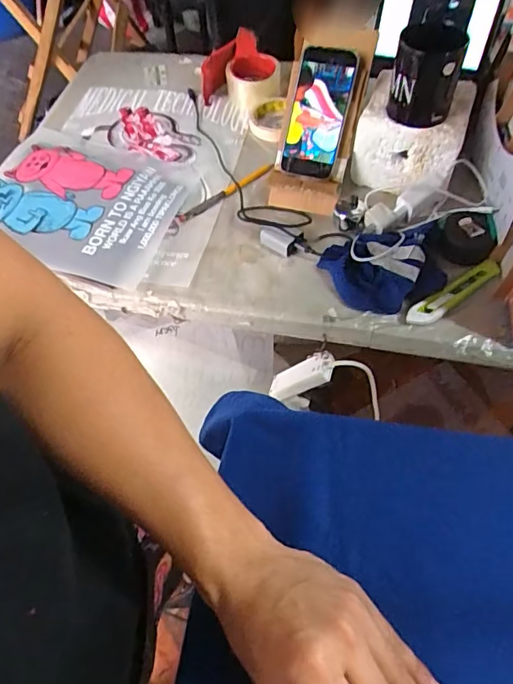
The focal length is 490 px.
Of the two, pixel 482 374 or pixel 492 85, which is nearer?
pixel 492 85

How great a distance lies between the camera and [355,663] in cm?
26.0

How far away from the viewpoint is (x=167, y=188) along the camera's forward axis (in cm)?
76.4

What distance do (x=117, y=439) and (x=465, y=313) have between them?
0.47m

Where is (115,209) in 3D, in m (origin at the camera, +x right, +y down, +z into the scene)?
(-0.210, -0.197, 0.725)

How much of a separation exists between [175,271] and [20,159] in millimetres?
362

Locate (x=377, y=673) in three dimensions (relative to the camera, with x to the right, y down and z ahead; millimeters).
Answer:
(66, 180, 266)

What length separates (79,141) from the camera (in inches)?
33.36

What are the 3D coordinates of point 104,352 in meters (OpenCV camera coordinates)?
(-0.095, 0.007, 0.305)

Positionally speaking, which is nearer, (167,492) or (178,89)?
(167,492)

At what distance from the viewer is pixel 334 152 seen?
693 mm

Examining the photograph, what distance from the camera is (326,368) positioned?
0.68m

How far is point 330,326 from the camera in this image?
0.62 meters

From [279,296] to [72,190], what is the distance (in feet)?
1.21

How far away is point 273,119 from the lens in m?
0.86

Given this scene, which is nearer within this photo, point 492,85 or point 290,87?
point 492,85

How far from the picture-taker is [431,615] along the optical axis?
32.7 centimetres

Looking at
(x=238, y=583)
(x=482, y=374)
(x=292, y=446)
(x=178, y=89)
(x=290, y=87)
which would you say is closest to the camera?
(x=238, y=583)

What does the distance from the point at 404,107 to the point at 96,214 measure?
45.1cm

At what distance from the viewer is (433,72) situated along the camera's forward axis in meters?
0.58

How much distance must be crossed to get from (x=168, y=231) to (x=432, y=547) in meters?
0.56

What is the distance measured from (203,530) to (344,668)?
10.7 centimetres

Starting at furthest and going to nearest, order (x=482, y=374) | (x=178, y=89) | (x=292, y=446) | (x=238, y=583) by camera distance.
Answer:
(x=482, y=374) > (x=178, y=89) > (x=292, y=446) > (x=238, y=583)
